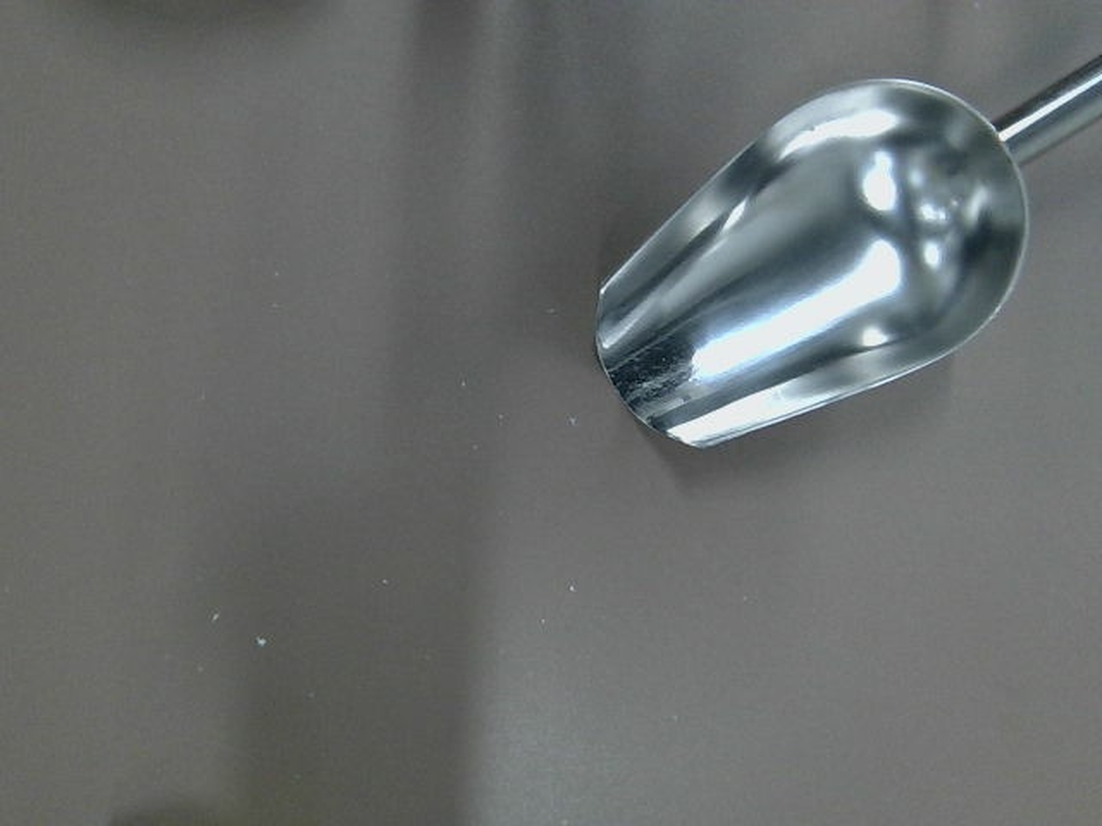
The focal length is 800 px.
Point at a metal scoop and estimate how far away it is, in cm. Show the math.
Position in the image: (854, 245)
Endpoints: (805, 103), (918, 368)
Size in pixels = sqrt((918 - 805)^2 + (368 - 103)^2) = 288 px
Actual size: about 9.9 cm
Depth = focal length * actual size / size in pixels = 800 * 9.9 / 288 = 27.5 cm
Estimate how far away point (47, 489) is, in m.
0.301
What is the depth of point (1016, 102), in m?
0.305
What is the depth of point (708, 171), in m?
0.305
